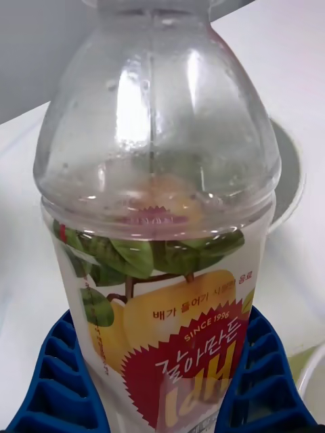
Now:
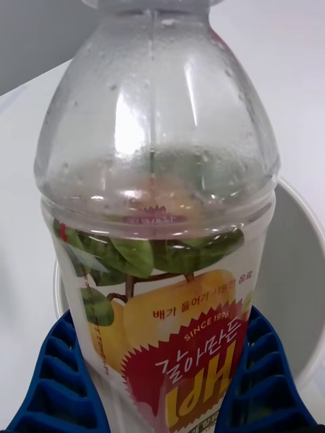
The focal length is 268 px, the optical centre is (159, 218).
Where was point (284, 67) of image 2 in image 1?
[283, 75]
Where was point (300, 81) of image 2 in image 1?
[296, 85]
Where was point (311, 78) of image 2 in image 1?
[305, 83]
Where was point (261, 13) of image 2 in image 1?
[264, 37]
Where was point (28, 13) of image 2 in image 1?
[77, 40]
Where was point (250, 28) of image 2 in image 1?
[255, 47]
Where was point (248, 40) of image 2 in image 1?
[253, 56]
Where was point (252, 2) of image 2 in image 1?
[257, 29]
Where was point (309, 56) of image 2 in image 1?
[304, 67]
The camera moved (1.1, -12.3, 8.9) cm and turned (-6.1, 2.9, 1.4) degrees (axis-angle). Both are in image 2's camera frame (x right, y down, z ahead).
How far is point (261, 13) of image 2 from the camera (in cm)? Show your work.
Same point in image 1: (264, 37)
Lens distortion: too large to triangulate
Estimated depth ≈ 60.9 cm
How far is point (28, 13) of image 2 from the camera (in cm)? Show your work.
Same point in image 1: (77, 40)
Lens distortion: too large to triangulate
Estimated depth ≈ 62.0 cm
